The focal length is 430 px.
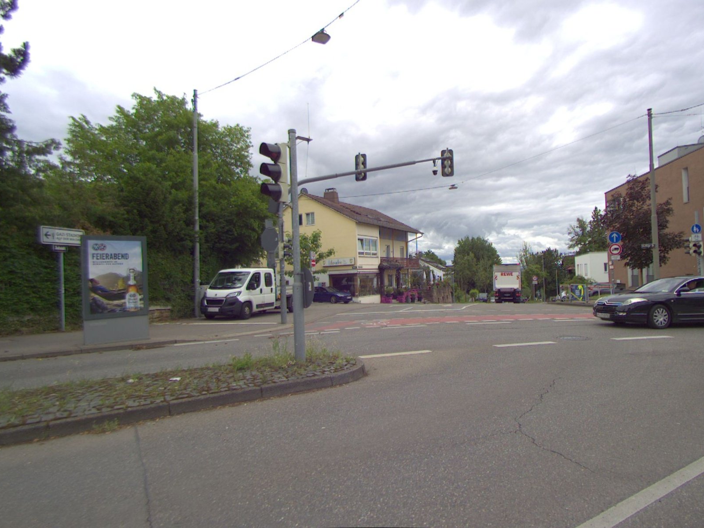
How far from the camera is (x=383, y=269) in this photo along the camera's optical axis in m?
47.0

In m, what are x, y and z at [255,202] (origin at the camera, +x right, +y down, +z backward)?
(-4.78, -2.98, -22.03)

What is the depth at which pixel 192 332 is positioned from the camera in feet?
41.0

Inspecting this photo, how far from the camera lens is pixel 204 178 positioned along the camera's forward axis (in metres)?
22.1

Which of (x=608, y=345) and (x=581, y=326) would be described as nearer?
(x=608, y=345)

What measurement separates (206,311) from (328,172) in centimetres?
779

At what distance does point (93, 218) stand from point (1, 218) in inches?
121

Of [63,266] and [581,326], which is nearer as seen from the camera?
[581,326]

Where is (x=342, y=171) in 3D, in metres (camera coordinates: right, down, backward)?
(-0.33, -3.30, -16.19)

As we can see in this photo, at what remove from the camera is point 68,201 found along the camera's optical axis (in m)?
14.9

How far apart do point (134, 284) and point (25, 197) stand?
5.62m

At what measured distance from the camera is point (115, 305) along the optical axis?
36.3 feet

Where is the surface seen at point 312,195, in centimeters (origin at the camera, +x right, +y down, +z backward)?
(-369, -617, -4102)

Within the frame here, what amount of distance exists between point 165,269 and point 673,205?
35.7 m

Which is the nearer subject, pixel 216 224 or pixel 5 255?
pixel 5 255

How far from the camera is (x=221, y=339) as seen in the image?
1077 centimetres

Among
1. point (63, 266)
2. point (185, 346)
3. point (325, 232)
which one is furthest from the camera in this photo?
point (325, 232)

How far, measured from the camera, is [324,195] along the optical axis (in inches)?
1761

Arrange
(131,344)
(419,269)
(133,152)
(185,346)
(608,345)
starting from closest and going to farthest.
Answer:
(608,345)
(185,346)
(131,344)
(133,152)
(419,269)

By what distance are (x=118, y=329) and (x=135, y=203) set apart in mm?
7820

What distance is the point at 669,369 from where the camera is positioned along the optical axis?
6.25m

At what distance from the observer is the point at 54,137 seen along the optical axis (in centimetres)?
1481

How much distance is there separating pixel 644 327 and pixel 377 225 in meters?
35.8
